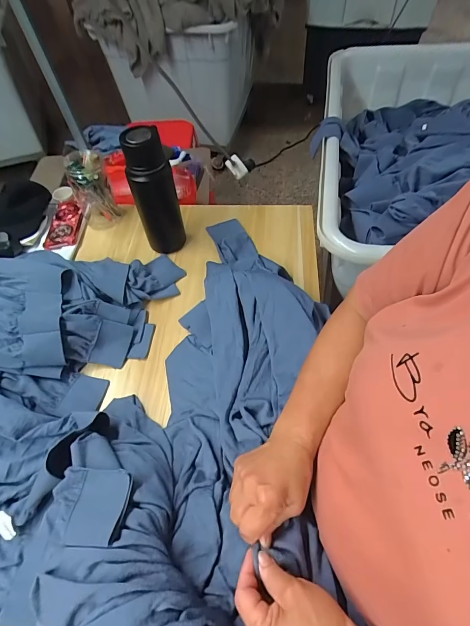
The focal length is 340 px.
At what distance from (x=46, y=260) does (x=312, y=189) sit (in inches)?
63.99

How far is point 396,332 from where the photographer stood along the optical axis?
27.2 centimetres

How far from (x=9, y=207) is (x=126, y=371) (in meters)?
0.529

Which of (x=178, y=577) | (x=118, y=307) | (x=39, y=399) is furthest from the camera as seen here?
(x=118, y=307)

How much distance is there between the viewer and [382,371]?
266 mm

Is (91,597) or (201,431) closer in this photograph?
(91,597)

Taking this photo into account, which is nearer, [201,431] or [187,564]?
[187,564]

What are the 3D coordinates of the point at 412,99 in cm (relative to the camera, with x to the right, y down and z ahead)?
(59.1, -71.4, 113.2)

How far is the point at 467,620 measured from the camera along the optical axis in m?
0.186

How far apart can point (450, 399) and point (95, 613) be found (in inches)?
14.87

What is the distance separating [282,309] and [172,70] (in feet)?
5.356

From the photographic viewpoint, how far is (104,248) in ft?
2.569

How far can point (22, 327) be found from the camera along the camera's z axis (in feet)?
1.781

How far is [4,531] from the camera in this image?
16.83 inches

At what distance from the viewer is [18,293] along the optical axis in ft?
1.924

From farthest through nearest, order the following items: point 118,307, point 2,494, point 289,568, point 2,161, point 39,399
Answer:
point 2,161 > point 118,307 > point 39,399 > point 2,494 > point 289,568

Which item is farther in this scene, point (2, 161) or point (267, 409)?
point (2, 161)

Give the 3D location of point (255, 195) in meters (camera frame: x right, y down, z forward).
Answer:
(0.118, -0.664, 1.914)

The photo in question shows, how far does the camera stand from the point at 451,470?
0.687ft

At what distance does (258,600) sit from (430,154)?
0.787m

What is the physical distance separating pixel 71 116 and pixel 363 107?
2.936 feet

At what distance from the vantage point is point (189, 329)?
2.034 ft

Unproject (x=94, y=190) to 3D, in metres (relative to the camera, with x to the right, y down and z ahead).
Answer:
(-0.302, -0.264, 0.731)
